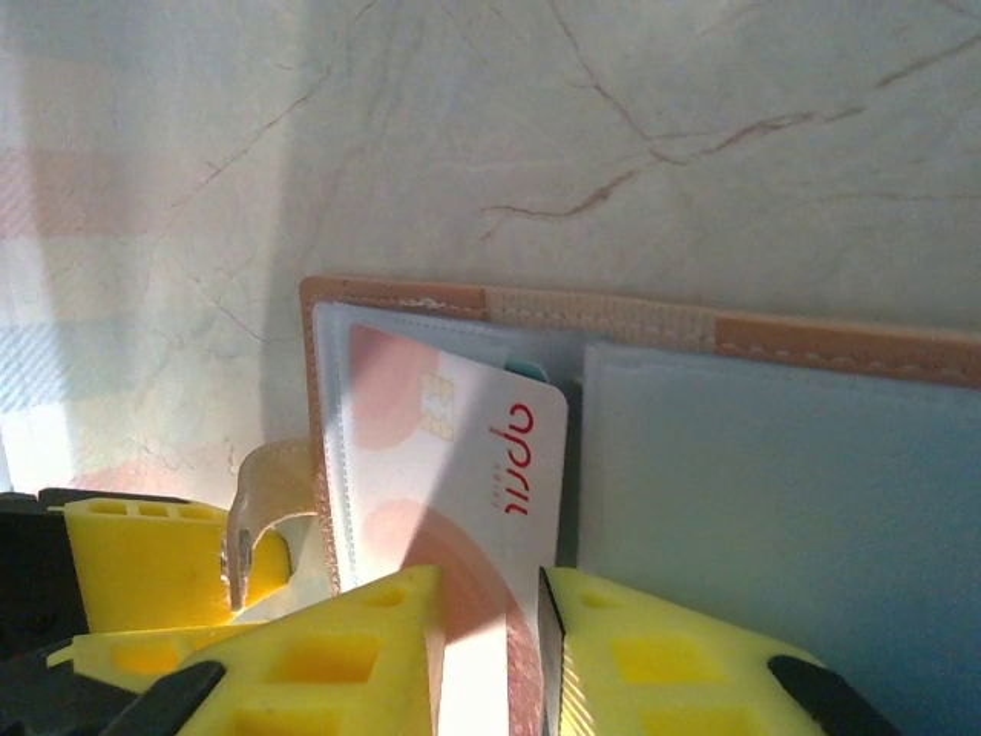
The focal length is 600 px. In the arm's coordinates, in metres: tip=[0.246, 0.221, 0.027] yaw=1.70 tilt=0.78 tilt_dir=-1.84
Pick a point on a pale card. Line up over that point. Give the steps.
Pale card: at (460, 445)
Going straight down, the gripper lands at: (514, 584)
Gap right in the image ≈ -0.010 m
Gap up in the image ≈ 0.022 m
Image right, in the arm's axes = (cos(yaw), sin(yaw)) = (cos(1.70), sin(1.70)) = (-0.129, 0.992)
Image up, in the arm's axes = (-sin(yaw), cos(yaw)) = (-0.992, -0.129)
Move = gap right · image right + gap up · image up = -0.010 · (-0.129, 0.992) + 0.022 · (-0.992, -0.129) = (-0.021, -0.013) m
Goal = tip + move = (0.246, 0.221) + (-0.021, -0.013) = (0.225, 0.208) m
Distance to move = √((-0.021)² + (-0.013)²) = 0.025 m
Already lined up (within 0.02 m)? 0.025 ≥ 0.02, so no
